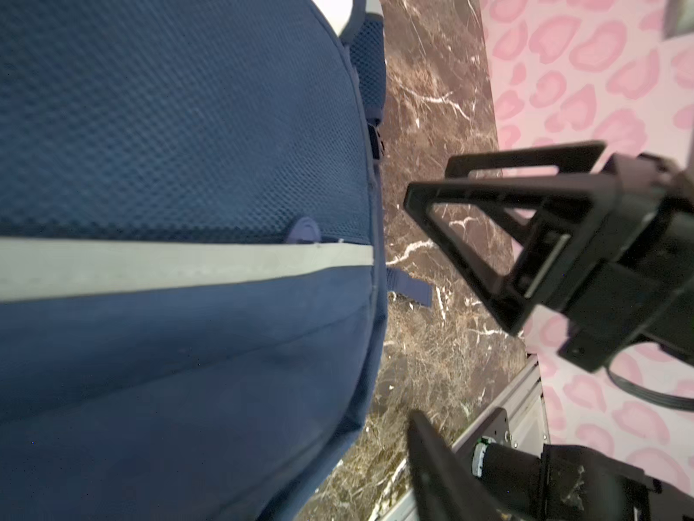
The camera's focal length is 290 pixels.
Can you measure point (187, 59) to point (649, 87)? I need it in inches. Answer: 27.5 inches
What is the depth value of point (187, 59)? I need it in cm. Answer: 7.1 centimeters
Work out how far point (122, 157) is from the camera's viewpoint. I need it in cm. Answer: 5.9 centimeters
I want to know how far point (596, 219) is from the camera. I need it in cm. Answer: 10.3 centimeters
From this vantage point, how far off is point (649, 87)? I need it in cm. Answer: 48.8 centimeters
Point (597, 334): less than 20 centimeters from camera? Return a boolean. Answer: true
